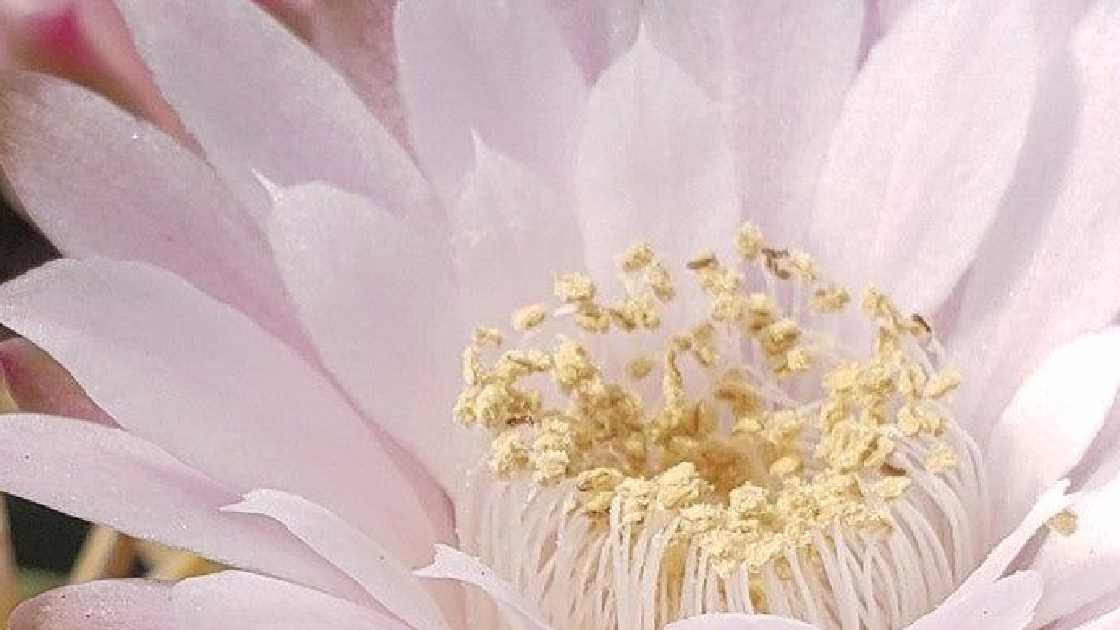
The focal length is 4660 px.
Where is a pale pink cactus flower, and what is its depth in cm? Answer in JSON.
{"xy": [756, 363], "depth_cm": 14.0}
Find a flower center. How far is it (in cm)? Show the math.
Position in the image: (716, 451)
Opposite edges: (455, 413), (978, 475)
Apparent span = √((978 - 455)² + (475 - 413)²) = 527 px
Real span ≈ 1.5 cm
Distance from the camera = focal length · real span / apparent span = 4660 · 1.5 / 527 = 13.3 cm
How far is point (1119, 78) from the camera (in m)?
0.133
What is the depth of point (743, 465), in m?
0.139
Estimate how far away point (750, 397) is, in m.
0.139
